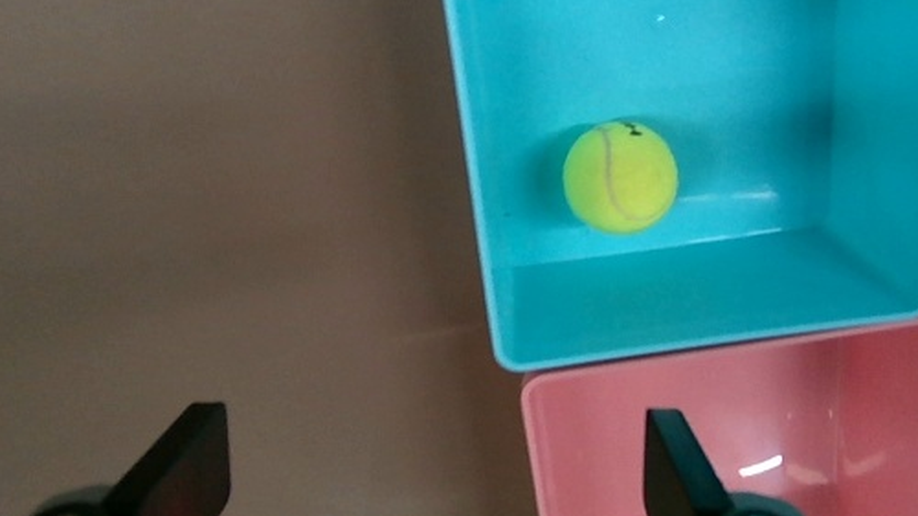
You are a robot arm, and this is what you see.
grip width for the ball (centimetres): 6.4
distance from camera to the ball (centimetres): 39.3
